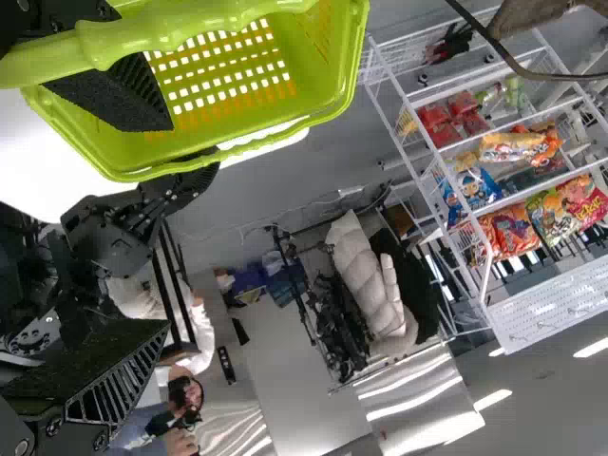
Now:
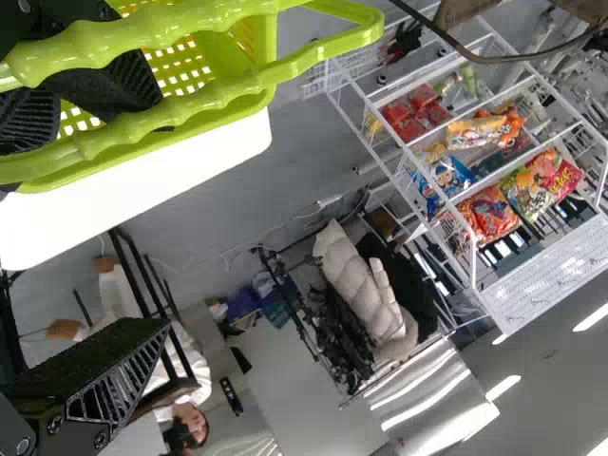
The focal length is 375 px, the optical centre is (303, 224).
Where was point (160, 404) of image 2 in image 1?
[162, 363]
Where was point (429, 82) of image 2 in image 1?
[471, 89]
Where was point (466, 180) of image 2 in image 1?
[492, 194]
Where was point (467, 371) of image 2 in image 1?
[459, 378]
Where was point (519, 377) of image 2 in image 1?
[510, 392]
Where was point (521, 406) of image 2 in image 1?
[507, 420]
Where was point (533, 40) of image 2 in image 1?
[586, 56]
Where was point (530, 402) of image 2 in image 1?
[517, 418]
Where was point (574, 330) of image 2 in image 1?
[574, 355]
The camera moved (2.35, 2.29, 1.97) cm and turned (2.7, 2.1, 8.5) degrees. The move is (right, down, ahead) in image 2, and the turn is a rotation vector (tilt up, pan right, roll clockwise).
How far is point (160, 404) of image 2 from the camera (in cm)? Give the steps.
Match in image 1: (162, 363)
Lens distortion: small
Corrected for the turn = (162, 363) rotated by (-2.7, -2.1, -8.5) degrees = (167, 407)
Disparity in x = 167 - 160 = 7 px, too small to triangulate
Depth ~ 158.0 cm
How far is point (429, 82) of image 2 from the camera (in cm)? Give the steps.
Match in image 1: (471, 89)
Lens distortion: small
Corrected for the turn = (471, 89) rotated by (-2.7, -2.1, -8.5) degrees = (432, 89)
Disparity in y = 89 - 82 = 7 px, too small to triangulate
Depth ~ 170.5 cm
